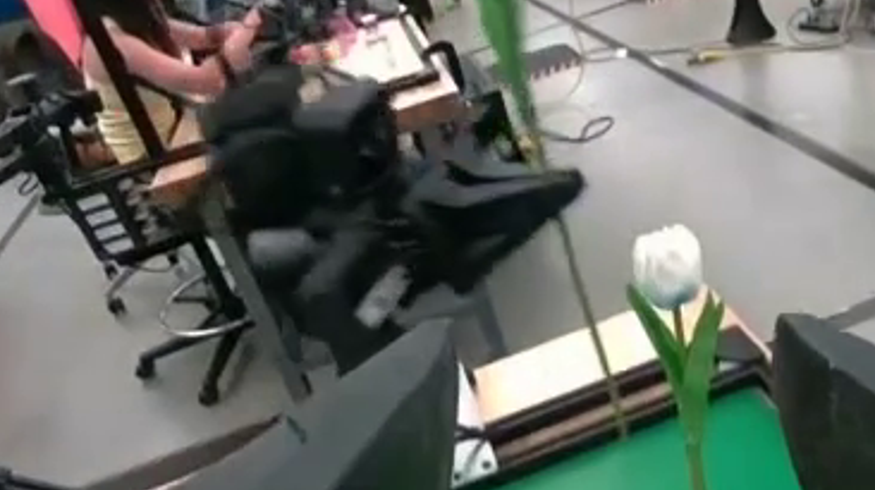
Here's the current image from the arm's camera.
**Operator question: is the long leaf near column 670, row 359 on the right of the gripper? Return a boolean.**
true

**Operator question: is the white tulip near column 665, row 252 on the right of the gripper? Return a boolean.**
true

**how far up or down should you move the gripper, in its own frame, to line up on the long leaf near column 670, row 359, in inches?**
Shift 7.9 in down.

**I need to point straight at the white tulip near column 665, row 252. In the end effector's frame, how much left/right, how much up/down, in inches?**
It's 2.9 in right and 5.0 in down.

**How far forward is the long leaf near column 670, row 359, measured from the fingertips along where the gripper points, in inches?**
I'd say 13.3 in.

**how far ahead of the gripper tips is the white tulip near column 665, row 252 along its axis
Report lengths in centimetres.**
34.1 cm forward.

